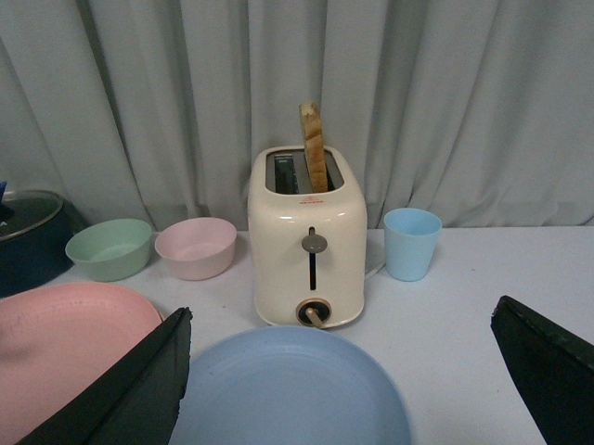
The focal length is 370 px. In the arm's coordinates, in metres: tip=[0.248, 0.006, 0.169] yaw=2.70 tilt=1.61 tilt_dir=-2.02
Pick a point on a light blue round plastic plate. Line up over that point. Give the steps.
Light blue round plastic plate: pixel (287, 389)
Going straight down, the gripper lands: below the image
Offset right in the image ≈ -0.025 m
Offset up in the image ≈ 0.175 m
Image right, in the arm's axes = (cos(yaw), sin(yaw)) = (cos(2.70), sin(2.70)) = (-0.904, 0.427)
Image up, in the arm's axes = (-sin(yaw), cos(yaw)) = (-0.427, -0.904)
Move = offset right × image right + offset up × image up = -0.025 × (-0.904, 0.427) + 0.175 × (-0.427, -0.904) = (-0.052, -0.169) m
Goal = tip + move = (0.248, 0.006) + (-0.052, -0.169) = (0.196, -0.163) m
Length of the move = √((-0.052)² + (-0.169)²) = 0.177 m
Already lined up (within 0.02 m)? 0.177 ≥ 0.02, so no
